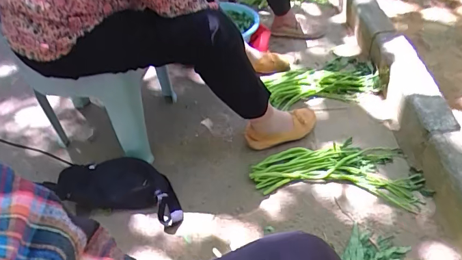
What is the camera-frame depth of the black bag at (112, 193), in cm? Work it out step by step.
Edge pixels: (42, 182), (180, 222)
Real size across the line of sight ≈ 37.8 cm
Size in pixels = √((180 - 42)² + (222 - 182)²) = 144 px
Focal length ≈ 380 px
Depth = focal length × real size / size in pixels = 380 × 37.8 / 144 = 99.7 cm
